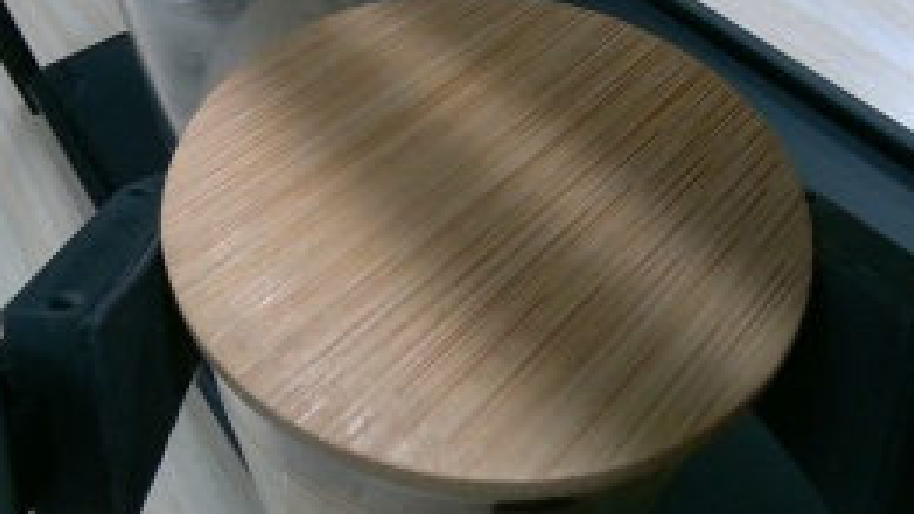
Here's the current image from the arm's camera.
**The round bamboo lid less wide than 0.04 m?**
no

